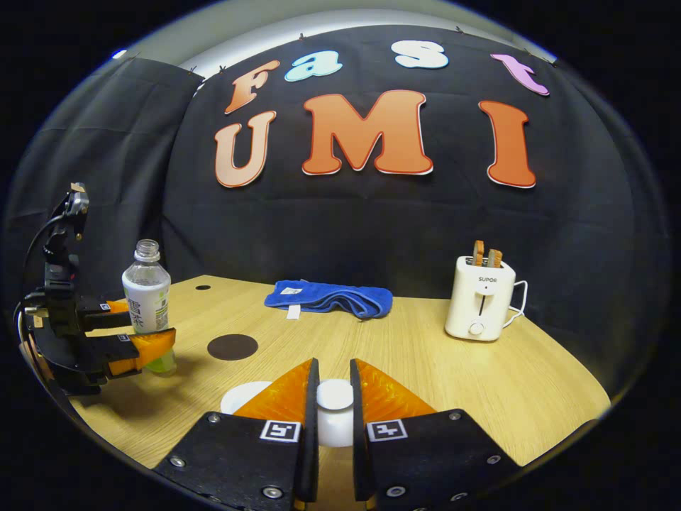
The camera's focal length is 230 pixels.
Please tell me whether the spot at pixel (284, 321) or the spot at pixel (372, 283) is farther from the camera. Of the two, the spot at pixel (284, 321) and the spot at pixel (372, 283), the farther is the spot at pixel (372, 283).
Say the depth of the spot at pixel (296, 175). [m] The distance between the lens and the spot at pixel (296, 175) is 0.646 meters.
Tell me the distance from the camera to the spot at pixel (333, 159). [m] From where the picture was taken, the spot at pixel (333, 159) is about 0.597 meters away.
